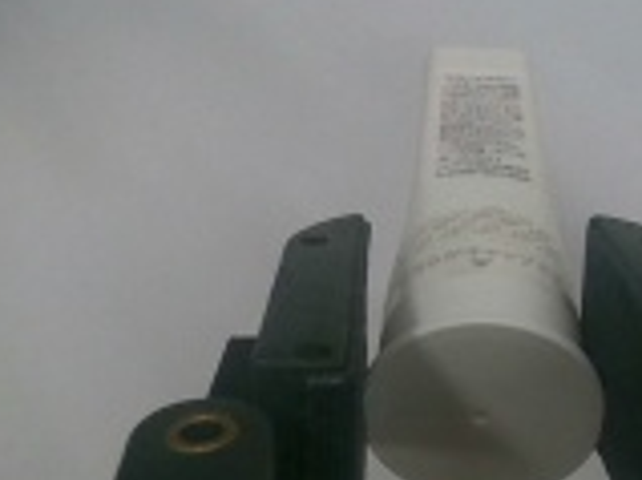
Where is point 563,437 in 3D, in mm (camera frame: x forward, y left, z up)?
(88, -25, -20)

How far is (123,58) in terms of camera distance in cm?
26.6

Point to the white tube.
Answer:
(474, 183)

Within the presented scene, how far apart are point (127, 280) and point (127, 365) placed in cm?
2.3

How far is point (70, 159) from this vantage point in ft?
0.830

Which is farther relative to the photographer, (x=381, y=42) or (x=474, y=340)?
(x=381, y=42)

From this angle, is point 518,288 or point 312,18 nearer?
point 518,288

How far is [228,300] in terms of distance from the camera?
0.232m

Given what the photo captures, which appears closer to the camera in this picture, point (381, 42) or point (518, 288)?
point (518, 288)

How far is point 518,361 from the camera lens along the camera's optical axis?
0.278ft

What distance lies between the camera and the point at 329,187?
0.243 metres

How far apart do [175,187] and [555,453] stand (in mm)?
174

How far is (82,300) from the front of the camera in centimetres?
23.6

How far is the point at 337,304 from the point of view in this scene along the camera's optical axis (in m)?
0.086

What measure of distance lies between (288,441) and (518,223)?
0.045m

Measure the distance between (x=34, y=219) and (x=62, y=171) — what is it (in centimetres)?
1.6

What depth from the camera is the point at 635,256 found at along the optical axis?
0.089 metres

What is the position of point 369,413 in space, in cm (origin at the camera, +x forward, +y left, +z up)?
(9.0, -0.5, -1.8)
